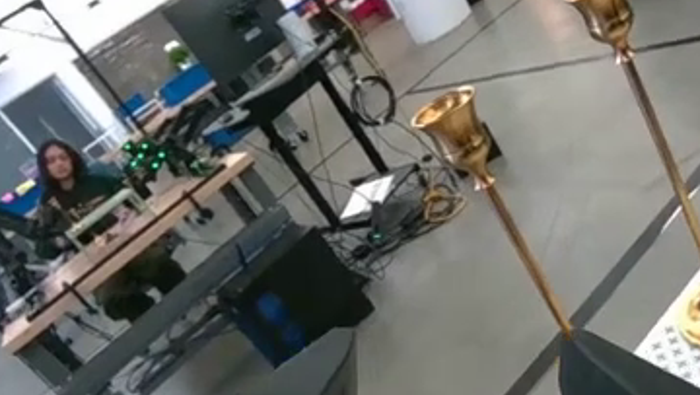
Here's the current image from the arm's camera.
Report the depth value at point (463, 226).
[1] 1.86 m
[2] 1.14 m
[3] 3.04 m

3

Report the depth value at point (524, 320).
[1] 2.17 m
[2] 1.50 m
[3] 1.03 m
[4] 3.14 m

1

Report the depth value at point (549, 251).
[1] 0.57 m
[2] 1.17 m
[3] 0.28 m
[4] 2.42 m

4

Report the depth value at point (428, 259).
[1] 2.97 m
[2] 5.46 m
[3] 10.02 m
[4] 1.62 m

1

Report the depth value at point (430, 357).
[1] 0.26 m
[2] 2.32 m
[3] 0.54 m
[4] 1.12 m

2

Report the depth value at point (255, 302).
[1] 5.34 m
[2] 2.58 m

2

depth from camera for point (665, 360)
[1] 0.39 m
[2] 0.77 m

1

